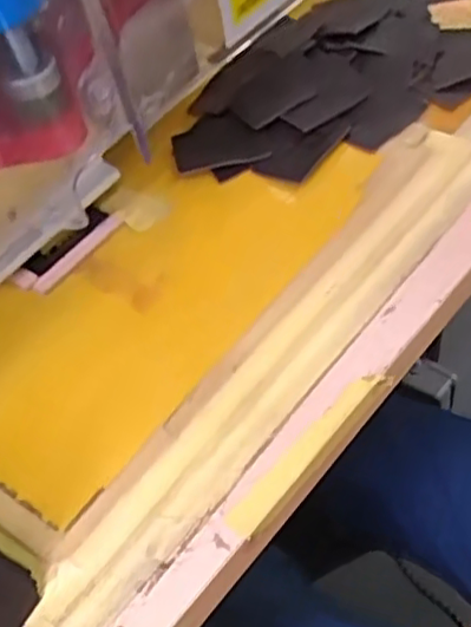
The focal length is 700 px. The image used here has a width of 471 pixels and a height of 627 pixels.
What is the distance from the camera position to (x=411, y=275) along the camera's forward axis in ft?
1.225

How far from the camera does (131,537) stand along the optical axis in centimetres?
30.1

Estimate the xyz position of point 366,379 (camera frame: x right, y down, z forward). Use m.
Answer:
(0.064, 0.032, 0.339)

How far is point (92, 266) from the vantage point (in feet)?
1.334

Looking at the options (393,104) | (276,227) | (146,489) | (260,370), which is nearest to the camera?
(146,489)

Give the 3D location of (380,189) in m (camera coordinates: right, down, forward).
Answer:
(0.081, -0.065, 0.405)

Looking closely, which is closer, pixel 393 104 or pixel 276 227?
pixel 276 227

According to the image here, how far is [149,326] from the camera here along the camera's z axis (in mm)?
380

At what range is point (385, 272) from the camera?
1.230 feet

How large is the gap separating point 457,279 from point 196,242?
142 millimetres

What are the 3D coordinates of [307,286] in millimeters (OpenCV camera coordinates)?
(38, -12, 374)

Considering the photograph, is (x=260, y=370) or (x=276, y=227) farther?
(x=276, y=227)

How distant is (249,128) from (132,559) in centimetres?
26.2

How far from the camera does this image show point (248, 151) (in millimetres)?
437

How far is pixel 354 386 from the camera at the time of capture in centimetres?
33.6

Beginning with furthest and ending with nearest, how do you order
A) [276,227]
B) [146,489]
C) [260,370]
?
[276,227] → [260,370] → [146,489]

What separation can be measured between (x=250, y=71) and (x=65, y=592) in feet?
1.052

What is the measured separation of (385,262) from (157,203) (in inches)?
5.32

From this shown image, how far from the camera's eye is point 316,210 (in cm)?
40.3

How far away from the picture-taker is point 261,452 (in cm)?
32.2

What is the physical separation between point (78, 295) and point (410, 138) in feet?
0.681

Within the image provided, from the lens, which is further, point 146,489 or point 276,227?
point 276,227

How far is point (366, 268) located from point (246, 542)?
6.27 inches
